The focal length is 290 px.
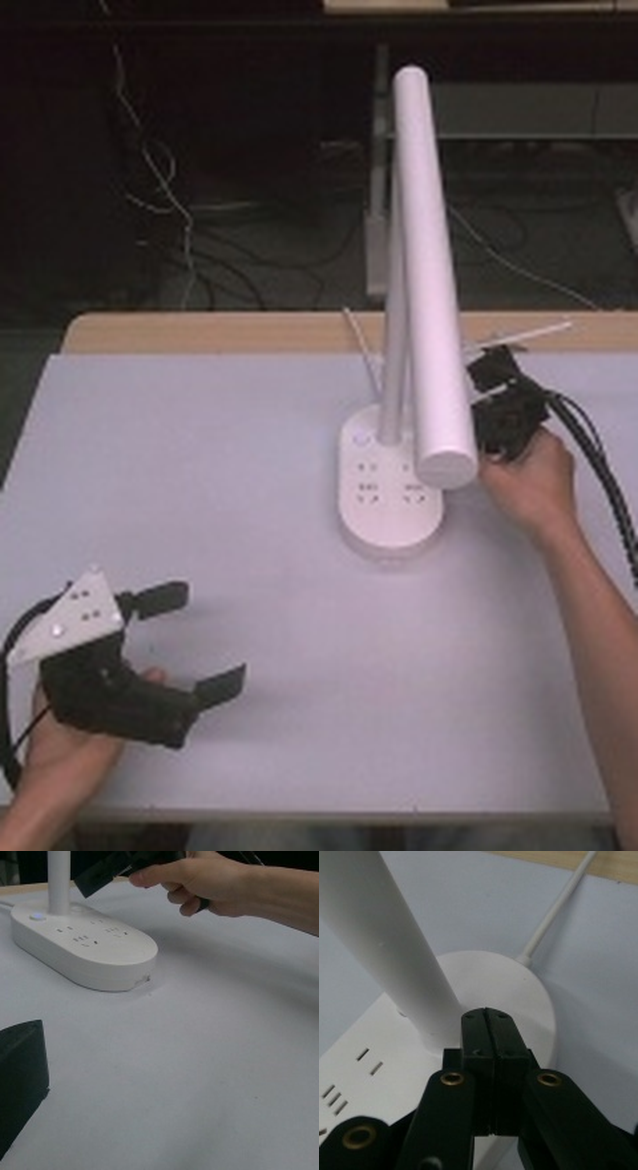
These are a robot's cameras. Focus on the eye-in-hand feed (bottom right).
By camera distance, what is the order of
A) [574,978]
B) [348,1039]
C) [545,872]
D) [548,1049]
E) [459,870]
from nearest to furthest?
[548,1049], [348,1039], [574,978], [545,872], [459,870]

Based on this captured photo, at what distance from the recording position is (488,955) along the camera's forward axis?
156 millimetres

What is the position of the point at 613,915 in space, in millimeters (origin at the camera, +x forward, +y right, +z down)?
(186, 83, -59)

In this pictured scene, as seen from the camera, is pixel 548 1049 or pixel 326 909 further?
pixel 548 1049

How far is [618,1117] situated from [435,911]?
0.615ft

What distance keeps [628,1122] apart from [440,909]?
0.19m

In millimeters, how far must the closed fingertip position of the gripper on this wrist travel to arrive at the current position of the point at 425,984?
29

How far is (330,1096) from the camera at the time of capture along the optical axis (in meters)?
0.13

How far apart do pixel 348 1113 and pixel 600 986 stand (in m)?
0.14

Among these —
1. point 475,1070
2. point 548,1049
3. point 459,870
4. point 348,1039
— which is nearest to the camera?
point 475,1070

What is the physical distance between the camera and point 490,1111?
0.249 ft

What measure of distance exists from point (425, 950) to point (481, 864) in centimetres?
18.6

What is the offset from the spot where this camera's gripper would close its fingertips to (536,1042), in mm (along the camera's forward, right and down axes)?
(12, 25, 5)

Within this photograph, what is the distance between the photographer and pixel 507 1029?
8.6cm

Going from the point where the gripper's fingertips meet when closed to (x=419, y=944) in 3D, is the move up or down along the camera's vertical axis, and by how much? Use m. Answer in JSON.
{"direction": "up", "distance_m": 0.029}

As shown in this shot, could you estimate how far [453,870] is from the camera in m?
0.25

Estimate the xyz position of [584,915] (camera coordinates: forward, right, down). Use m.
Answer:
(0.192, 0.067, -0.061)

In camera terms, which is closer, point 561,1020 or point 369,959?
point 369,959

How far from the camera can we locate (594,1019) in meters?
0.16

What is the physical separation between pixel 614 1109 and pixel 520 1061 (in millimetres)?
83

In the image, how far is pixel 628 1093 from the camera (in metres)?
0.14

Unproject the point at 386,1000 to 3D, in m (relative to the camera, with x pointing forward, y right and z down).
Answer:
(0.156, -0.051, -0.006)

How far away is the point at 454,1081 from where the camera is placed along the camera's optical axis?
2.62 inches

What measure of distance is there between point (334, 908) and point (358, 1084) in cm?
9.3

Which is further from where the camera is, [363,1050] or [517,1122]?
[363,1050]

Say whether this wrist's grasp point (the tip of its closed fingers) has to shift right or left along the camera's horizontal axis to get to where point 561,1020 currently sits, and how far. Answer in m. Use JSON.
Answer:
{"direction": "right", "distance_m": 0.045}

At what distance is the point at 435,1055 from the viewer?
131 mm
